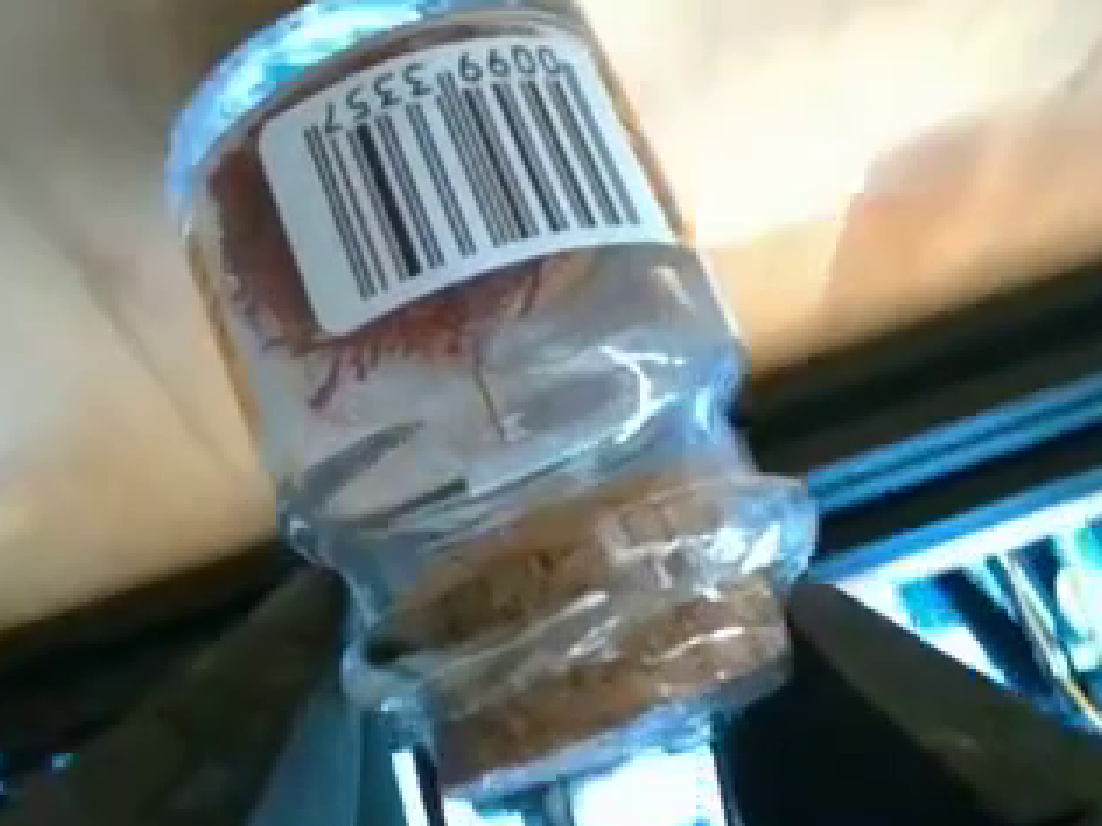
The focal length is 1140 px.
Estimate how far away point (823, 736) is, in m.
0.079
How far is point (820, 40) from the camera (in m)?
0.121
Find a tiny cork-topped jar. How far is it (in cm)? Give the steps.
Position in the image: (488, 358)
Edges: (321, 1), (643, 743)
Size in pixels = sqrt((643 - 321)^2 + (743 - 1)^2) = 809 px
Physical size ≈ 6.0 cm
Depth = focal length * physical size / size in pixels = 1140 * 6.0 / 809 = 8.5 cm
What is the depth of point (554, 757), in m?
0.078
